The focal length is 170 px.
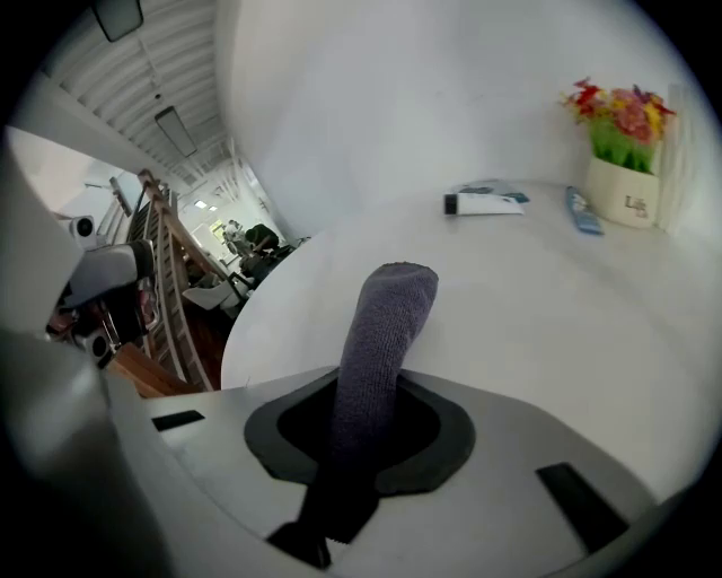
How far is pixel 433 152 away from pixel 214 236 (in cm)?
463.3

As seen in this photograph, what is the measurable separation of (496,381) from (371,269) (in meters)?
0.19

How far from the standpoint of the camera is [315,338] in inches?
7.26

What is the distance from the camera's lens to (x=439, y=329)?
13.4 centimetres

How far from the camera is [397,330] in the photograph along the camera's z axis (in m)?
0.09

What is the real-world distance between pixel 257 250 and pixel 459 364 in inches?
148.89

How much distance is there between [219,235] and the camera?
3212 millimetres

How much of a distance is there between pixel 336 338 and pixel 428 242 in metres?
0.17

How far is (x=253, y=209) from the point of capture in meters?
3.34

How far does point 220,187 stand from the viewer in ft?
9.44

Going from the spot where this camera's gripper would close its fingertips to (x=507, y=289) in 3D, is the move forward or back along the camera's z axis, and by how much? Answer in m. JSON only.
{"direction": "forward", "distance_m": 0.022}

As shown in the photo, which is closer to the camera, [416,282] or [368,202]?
[416,282]

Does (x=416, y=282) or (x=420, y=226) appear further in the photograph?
(x=420, y=226)

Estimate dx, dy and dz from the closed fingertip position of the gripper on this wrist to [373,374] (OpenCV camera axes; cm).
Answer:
(1.2, -0.9, -2.8)

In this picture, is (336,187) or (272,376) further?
(336,187)

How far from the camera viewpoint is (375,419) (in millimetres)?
69

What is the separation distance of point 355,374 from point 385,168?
0.62m

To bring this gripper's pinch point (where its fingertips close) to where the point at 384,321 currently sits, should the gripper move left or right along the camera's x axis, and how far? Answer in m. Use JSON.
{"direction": "right", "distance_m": 0.019}

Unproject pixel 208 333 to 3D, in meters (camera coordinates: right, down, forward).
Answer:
(-1.409, 0.446, 1.212)

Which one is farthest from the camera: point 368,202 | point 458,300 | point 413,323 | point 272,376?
point 368,202

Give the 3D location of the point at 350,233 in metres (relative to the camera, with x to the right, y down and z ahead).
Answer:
(-0.028, -0.114, 0.369)

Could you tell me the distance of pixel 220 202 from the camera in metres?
3.02

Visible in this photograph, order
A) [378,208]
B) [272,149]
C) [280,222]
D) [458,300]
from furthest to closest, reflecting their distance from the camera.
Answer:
[280,222] → [272,149] → [378,208] → [458,300]

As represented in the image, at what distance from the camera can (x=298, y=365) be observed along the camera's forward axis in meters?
0.17

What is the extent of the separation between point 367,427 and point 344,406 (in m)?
0.01

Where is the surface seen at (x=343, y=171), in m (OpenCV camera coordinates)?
(-0.086, -0.501, 0.672)

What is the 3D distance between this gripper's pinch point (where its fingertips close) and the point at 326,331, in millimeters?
85
